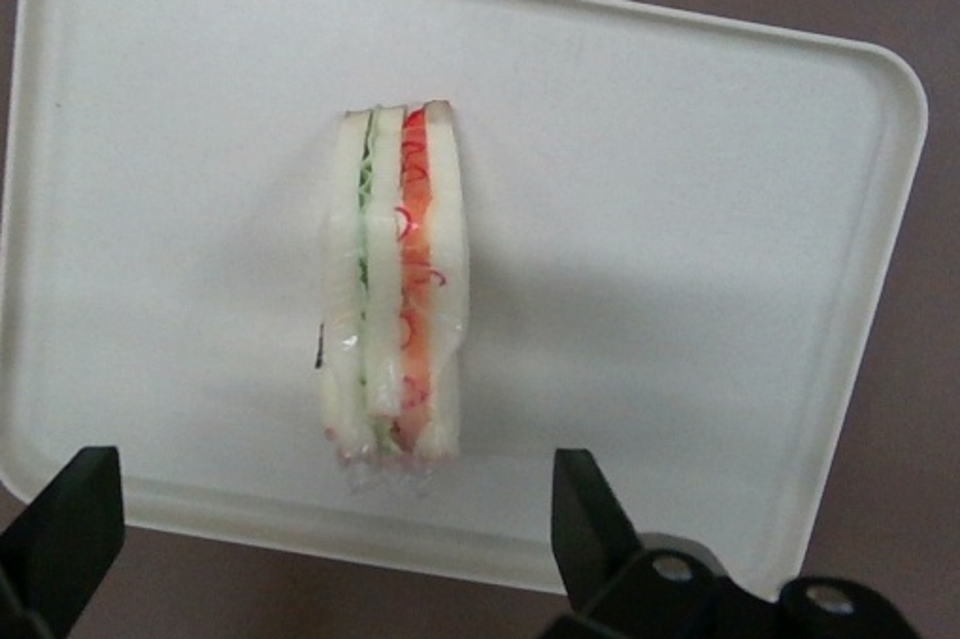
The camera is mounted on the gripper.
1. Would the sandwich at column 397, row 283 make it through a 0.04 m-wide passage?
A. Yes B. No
B
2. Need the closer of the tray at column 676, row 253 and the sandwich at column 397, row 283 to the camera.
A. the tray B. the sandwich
B
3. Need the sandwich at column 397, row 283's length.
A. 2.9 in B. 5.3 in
B
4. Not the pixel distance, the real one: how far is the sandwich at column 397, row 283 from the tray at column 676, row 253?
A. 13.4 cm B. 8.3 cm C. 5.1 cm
A
